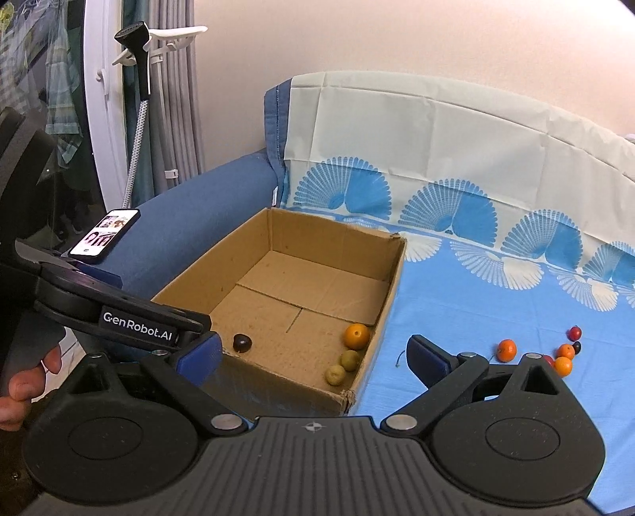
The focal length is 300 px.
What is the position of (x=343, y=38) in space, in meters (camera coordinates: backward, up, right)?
(-0.717, 0.707, 0.087)

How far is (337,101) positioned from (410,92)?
19.6 cm

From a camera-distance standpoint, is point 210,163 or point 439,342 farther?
point 210,163

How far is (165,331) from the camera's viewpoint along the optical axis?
13.9 cm

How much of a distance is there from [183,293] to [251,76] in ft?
2.853

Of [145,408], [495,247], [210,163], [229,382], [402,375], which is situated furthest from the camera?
[210,163]

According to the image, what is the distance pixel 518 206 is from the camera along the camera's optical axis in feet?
2.084

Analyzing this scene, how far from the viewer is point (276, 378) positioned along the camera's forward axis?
10.90 inches

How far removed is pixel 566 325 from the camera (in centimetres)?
46.8

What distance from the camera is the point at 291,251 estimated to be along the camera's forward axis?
62.2 cm

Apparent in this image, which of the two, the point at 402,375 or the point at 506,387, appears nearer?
the point at 506,387

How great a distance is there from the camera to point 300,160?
0.785 metres

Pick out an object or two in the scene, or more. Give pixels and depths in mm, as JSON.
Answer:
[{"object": "thin stem", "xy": [397, 362], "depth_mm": 444}, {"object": "blue fan-patterned cloth", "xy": [456, 317], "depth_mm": 517}]

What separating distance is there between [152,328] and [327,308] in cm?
38.9

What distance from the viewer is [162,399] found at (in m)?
0.070

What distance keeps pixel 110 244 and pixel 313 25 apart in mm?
867

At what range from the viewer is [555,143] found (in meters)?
0.533

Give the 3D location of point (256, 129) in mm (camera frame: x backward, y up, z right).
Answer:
(-1004, 506, -215)
